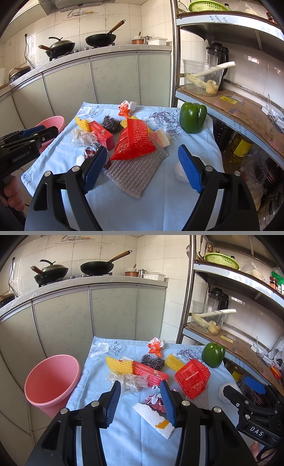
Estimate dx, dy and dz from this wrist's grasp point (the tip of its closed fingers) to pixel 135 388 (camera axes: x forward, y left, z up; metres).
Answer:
(0.104, 0.012, -0.036)

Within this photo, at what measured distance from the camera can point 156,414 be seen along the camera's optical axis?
19.1 centimetres

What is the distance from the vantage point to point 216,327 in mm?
524

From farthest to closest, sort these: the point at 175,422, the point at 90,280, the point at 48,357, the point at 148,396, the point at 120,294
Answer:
the point at 120,294
the point at 48,357
the point at 90,280
the point at 148,396
the point at 175,422

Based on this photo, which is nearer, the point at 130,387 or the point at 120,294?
the point at 130,387

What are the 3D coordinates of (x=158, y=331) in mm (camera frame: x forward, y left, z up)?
(1235, -198, 280)

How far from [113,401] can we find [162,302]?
1153 mm

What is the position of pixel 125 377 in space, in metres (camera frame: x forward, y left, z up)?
(0.248, 0.037, -0.049)

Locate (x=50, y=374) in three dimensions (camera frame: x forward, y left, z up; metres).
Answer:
(0.322, 0.362, -0.075)

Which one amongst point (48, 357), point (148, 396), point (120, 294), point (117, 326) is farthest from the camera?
point (117, 326)

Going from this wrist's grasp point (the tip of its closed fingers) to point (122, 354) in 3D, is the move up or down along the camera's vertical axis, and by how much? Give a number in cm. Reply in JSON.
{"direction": "up", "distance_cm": 3.9}

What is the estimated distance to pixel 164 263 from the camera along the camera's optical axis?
836mm

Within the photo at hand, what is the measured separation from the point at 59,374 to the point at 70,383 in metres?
0.067

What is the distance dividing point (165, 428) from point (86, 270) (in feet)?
3.574

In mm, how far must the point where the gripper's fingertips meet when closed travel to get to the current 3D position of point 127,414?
120

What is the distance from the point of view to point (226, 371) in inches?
12.54

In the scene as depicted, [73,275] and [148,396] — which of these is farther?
[73,275]

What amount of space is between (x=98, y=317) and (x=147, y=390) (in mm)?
651

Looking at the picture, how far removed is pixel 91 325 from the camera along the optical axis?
0.699m

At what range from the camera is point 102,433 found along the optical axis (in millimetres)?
162

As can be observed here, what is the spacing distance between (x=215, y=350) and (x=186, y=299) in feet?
1.126

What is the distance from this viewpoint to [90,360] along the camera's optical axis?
33.5 centimetres

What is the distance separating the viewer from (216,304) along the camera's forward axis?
0.549 m

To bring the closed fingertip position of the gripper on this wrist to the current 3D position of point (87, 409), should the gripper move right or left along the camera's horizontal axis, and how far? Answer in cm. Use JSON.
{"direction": "left", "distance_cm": 3.9}

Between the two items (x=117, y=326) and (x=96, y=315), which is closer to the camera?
(x=96, y=315)

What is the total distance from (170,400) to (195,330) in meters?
0.567

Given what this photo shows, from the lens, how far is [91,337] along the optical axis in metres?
0.747
